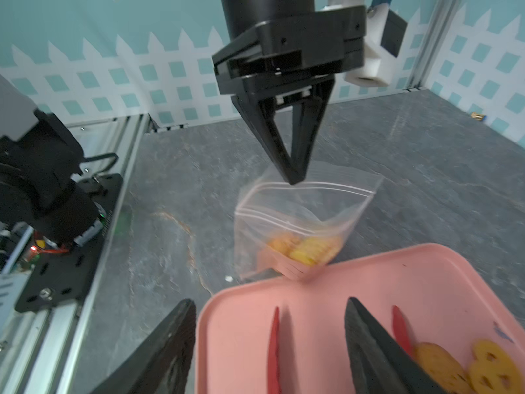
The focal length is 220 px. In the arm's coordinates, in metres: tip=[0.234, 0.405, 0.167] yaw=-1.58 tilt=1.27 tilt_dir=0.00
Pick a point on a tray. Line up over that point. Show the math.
Tray: at (370, 280)
Going straight down, the gripper lands at: (275, 378)
Gap right in the image ≈ 0.110 m
Gap up in the image ≈ 0.083 m
Image right, in the arm's axes = (cos(yaw), sin(yaw)) = (cos(-1.58), sin(-1.58)) = (-0.009, -1.000)
Image up, in the arm's axes = (-sin(yaw), cos(yaw)) = (1.000, -0.009)
Move = gap right × image right + gap up × image up = 0.110 × (-0.009, -1.000) + 0.083 × (1.000, -0.009) = (0.082, -0.111) m
Target = tip + move = (0.234, 0.405) + (0.082, -0.111) = (0.316, 0.294) m
Length of the move = √(0.082² + (-0.111)²) = 0.138 m
Lined up before the move (within 0.02 m)? 0.138 ≥ 0.02, so no
